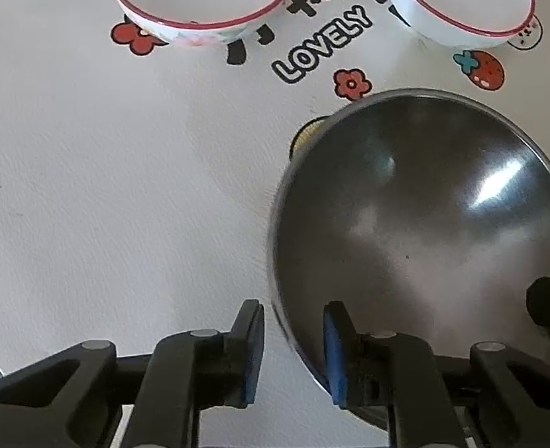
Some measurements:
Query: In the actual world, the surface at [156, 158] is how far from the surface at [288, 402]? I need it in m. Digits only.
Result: 0.116
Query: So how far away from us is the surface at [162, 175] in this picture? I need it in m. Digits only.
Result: 0.209
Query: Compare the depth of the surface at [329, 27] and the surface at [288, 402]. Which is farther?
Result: surface at [329, 27]
